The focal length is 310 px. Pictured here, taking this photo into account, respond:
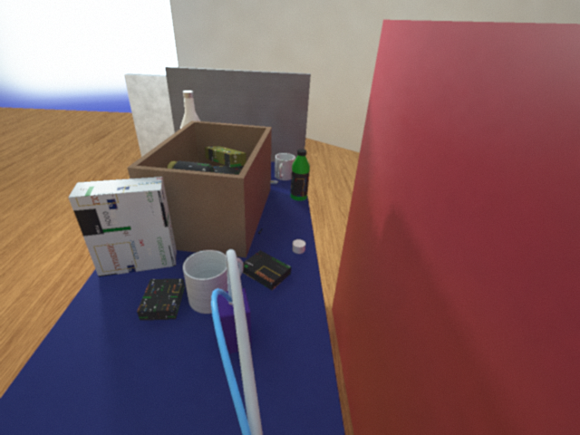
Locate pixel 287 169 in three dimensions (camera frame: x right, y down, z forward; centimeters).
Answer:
(-0.8, -17.8, 114.7)

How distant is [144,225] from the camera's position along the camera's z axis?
667 millimetres

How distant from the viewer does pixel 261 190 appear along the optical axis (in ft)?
2.994

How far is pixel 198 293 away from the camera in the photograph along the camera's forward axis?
603 mm

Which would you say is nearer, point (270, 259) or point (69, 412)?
point (69, 412)

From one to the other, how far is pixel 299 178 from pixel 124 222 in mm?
530

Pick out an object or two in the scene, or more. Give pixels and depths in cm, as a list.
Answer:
- bottle (300, 176): 99.5 cm
- box (161, 299): 62.3 cm
- mug (203, 269): 67.7 cm

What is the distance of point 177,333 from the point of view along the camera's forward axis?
1.940 feet

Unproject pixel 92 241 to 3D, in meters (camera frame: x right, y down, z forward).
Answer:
(-0.414, 0.050, 0.654)

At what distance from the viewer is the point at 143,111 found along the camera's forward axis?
2.503m

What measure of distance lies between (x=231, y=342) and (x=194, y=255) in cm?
19.7

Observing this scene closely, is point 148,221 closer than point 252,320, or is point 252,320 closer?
point 252,320

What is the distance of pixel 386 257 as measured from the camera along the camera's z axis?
3.178 feet

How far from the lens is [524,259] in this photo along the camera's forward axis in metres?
0.436

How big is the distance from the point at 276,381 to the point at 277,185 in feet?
2.375

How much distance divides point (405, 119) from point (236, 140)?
1.687 ft

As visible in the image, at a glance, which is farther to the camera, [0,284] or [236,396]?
[0,284]

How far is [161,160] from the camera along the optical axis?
2.644ft
